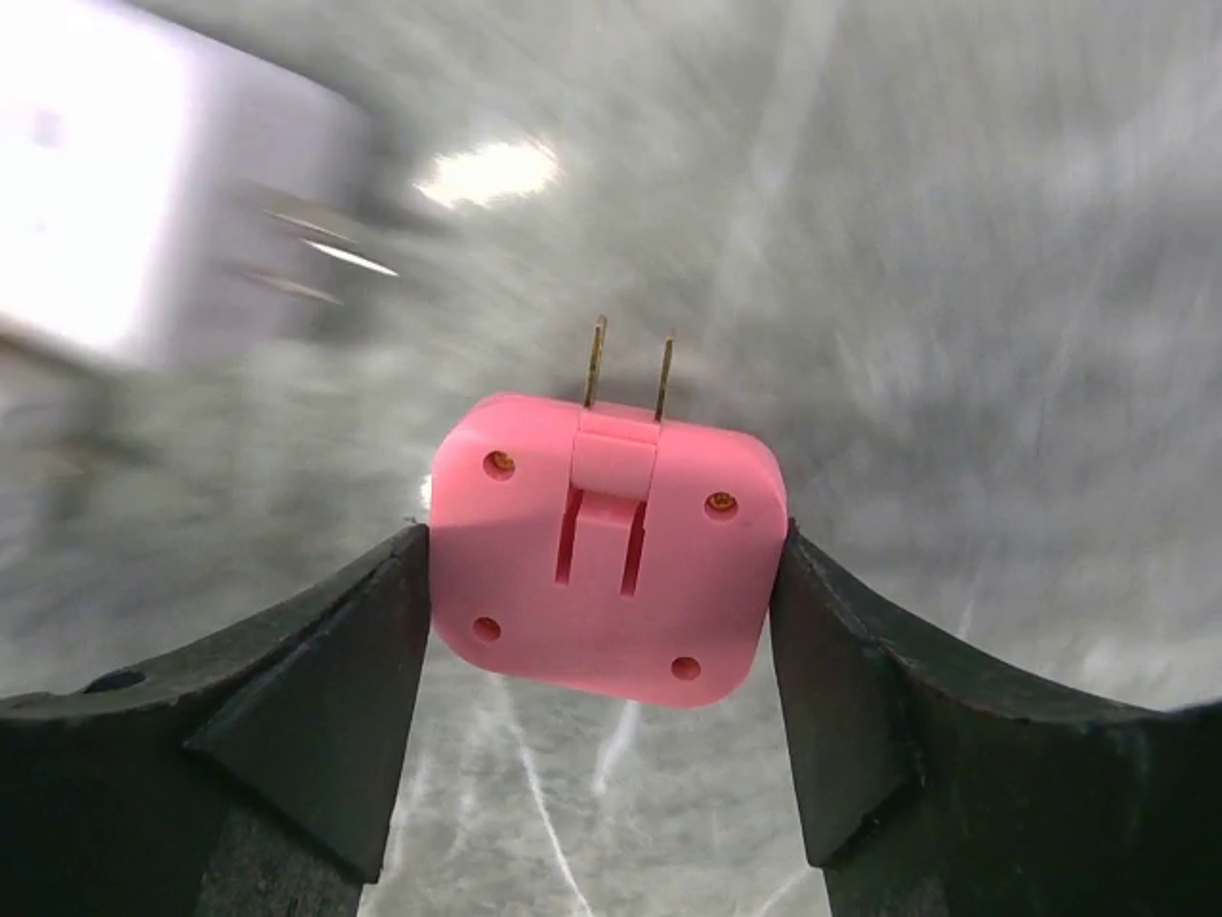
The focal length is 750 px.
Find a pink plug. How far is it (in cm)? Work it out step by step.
Position in the image: (608, 535)
Endpoints: (434, 471), (781, 545)
Size in the image = √((781 - 434)² + (545 - 471)²) = 355 px
Actual size ≈ 6.3 cm
Distance from the camera = focal length · actual size / size in the image = 750 · 6.3 / 355 = 13.3 cm
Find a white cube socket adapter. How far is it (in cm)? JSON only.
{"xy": [142, 125], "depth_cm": 11.1}
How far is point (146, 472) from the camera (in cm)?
19.1
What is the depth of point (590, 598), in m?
0.140
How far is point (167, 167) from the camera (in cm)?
11.4
